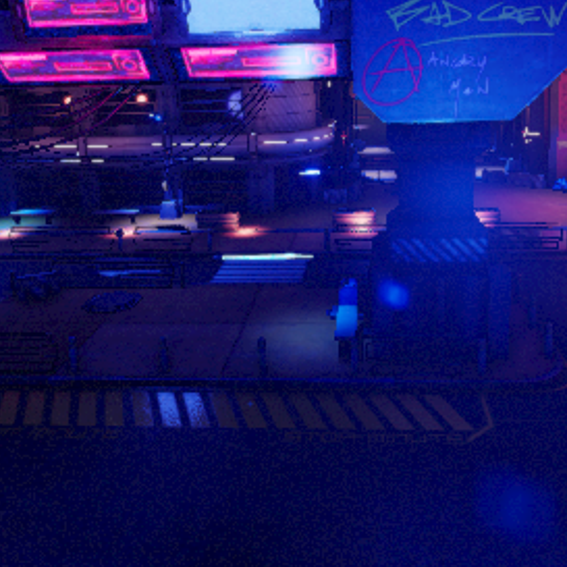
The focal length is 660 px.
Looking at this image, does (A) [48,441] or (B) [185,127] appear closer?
(A) [48,441]

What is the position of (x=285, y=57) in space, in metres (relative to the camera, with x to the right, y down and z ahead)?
(0.06, -5.83, 16.29)

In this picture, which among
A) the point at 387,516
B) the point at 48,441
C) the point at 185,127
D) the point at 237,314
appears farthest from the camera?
the point at 185,127

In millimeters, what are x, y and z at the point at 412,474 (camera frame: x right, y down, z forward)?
(2914, 4098, 15564)

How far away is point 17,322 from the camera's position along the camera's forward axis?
2463 cm

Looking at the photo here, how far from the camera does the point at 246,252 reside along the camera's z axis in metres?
31.4

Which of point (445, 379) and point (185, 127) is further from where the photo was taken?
point (185, 127)

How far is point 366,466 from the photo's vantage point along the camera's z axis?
52.4 feet

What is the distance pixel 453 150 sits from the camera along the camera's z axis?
18721mm

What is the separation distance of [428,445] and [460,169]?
777 cm

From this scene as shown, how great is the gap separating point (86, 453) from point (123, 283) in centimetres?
1242

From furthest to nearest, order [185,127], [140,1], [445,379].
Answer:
[185,127]
[445,379]
[140,1]

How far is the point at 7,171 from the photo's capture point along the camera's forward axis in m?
39.6

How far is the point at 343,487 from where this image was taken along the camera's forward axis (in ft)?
50.3

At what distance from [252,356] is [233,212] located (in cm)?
1609

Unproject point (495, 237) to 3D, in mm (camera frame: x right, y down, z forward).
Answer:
(9824, -2243, 30215)

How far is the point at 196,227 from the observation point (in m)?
36.1

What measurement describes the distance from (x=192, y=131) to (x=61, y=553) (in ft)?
89.8

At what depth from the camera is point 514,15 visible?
47.7ft

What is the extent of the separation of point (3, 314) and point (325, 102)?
26185 mm

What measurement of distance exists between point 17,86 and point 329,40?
8729 millimetres

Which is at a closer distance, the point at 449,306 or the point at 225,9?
the point at 225,9

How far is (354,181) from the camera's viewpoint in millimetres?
45456
